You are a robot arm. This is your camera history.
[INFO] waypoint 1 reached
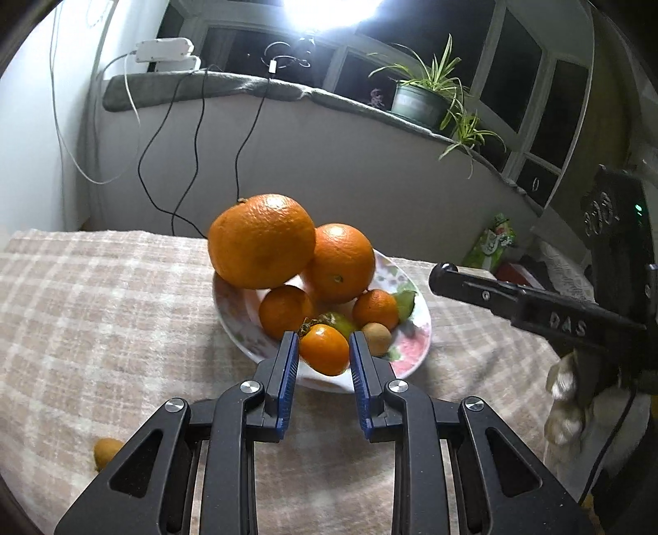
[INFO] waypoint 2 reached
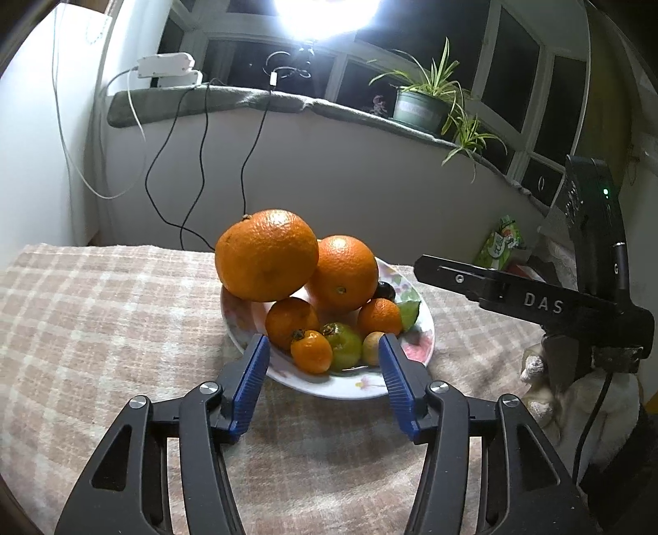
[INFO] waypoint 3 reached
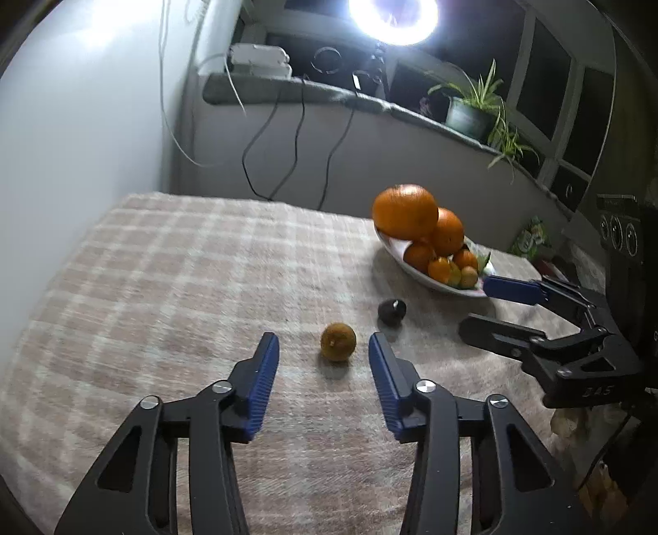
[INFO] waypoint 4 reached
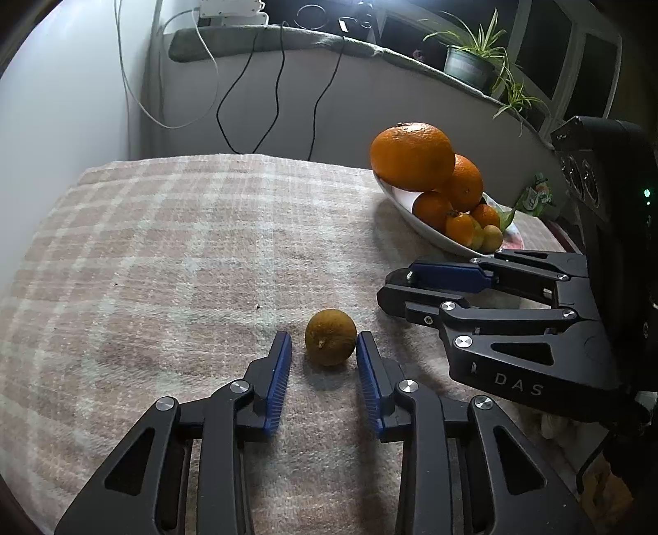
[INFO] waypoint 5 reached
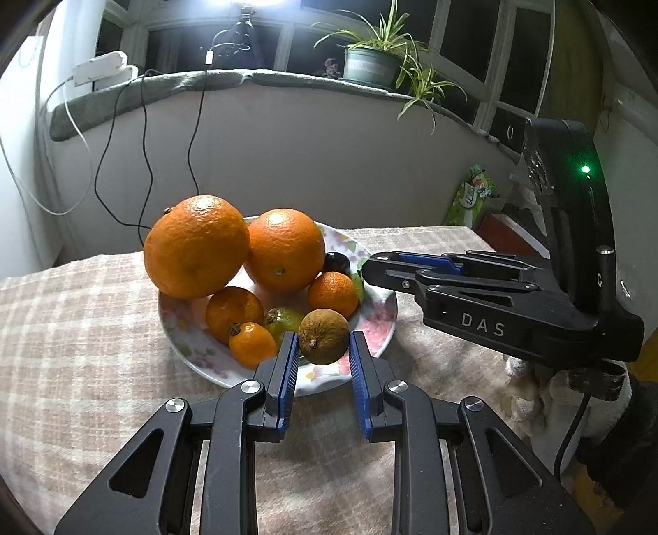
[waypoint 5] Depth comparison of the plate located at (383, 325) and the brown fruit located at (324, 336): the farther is the plate.
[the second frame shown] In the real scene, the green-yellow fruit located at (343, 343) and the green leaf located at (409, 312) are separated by 64 millimetres, point to point.
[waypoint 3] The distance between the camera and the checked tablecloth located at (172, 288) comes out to 187 millimetres.
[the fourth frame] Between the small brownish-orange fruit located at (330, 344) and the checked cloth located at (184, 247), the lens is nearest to the small brownish-orange fruit.
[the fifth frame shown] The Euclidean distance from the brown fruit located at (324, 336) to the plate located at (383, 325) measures 72 millimetres.
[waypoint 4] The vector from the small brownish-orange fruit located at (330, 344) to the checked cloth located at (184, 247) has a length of 118 millimetres.
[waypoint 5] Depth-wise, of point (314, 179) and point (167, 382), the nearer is point (167, 382).
